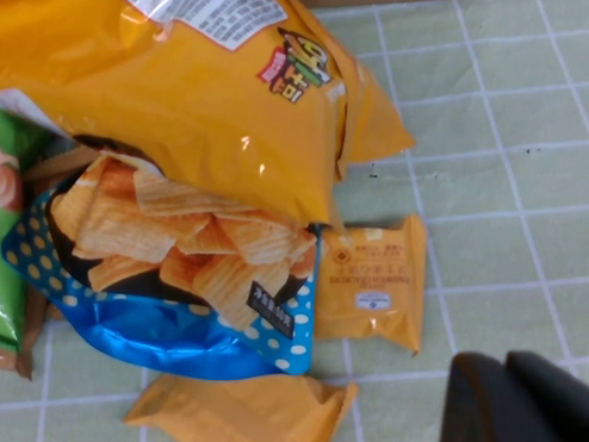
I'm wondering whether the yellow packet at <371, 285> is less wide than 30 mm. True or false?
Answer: False.
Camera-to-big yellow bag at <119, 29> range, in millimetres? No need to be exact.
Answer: About 284 mm from the camera.
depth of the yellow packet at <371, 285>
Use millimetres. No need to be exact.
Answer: Roughly 322 mm.
